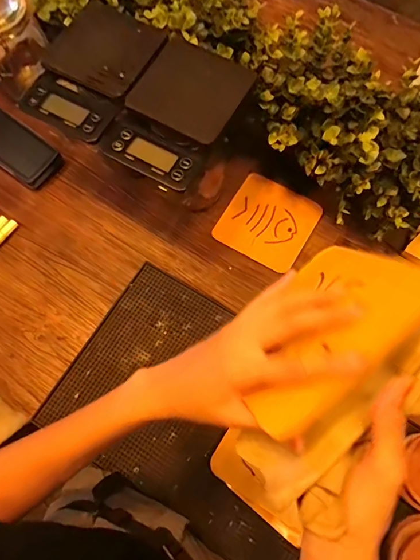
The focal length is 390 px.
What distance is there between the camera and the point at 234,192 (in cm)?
68.5

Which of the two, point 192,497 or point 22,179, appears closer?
point 192,497

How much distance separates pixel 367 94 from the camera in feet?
1.78

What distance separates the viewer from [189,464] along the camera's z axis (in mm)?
528

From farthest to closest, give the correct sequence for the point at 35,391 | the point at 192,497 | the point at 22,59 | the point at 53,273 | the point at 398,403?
the point at 22,59 → the point at 53,273 → the point at 35,391 → the point at 192,497 → the point at 398,403

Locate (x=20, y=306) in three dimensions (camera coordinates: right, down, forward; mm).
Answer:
(-302, 44, 622)

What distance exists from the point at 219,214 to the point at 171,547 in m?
0.49

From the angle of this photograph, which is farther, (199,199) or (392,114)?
(199,199)

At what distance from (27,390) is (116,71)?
0.47 metres

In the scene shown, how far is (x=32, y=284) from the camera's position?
2.074ft

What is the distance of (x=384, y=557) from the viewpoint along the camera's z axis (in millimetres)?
476

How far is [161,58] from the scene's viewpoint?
0.54m

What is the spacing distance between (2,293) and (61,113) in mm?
291

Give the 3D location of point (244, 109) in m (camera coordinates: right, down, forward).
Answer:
(0.056, -0.269, 0.645)

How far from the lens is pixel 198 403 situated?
0.27 meters

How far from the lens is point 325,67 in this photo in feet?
1.79

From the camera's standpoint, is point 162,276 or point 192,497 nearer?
point 192,497

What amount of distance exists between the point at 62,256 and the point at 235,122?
1.186 ft

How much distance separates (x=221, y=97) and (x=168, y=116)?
75mm

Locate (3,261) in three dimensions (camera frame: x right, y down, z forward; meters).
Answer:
(-0.343, -0.029, 0.652)

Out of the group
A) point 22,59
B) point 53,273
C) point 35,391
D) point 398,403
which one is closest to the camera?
point 398,403

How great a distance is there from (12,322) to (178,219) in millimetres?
314

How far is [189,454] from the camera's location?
0.53m
